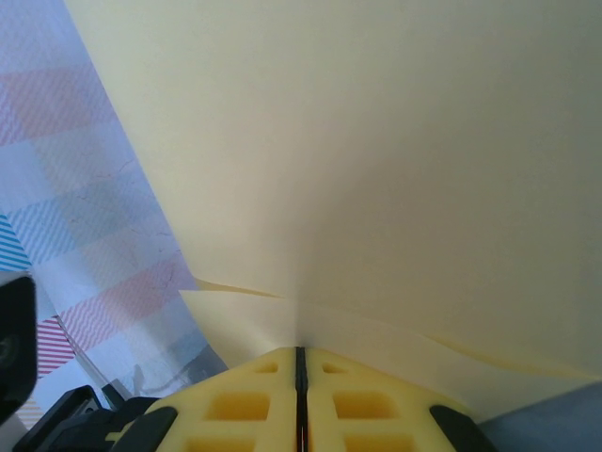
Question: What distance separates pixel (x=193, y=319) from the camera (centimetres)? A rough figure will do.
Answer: Looks like 14 cm.

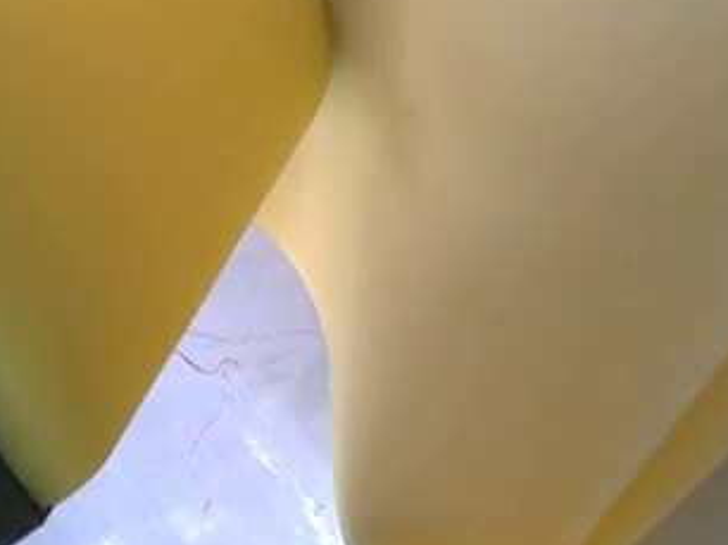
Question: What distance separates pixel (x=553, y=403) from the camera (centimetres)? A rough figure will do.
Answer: Looks like 7 cm.

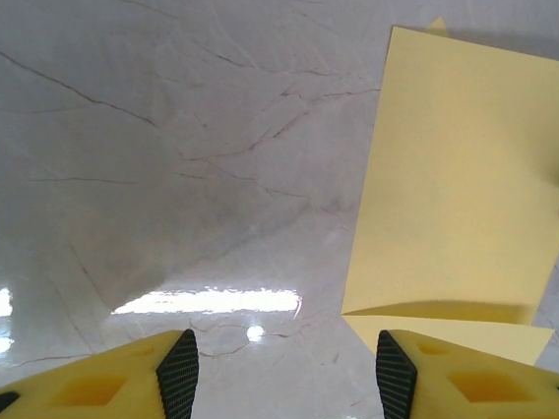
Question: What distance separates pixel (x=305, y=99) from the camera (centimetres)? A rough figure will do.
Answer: Looks like 12 cm.

